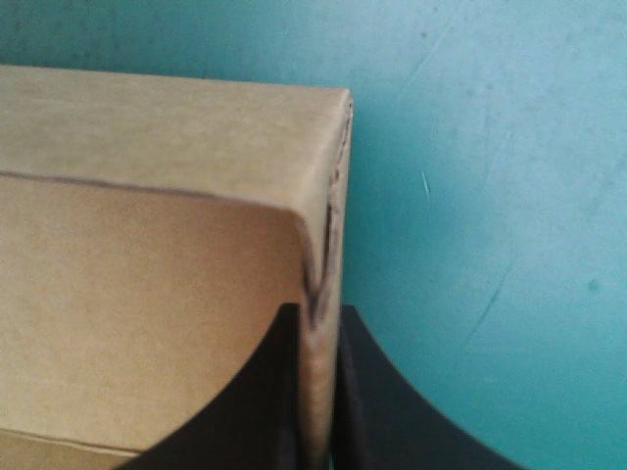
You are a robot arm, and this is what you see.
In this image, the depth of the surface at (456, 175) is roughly 188 mm.
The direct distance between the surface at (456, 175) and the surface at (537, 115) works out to 36 mm.
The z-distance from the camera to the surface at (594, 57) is 173 mm.
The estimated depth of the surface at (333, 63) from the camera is 187 mm.
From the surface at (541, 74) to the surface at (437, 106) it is 37 mm.
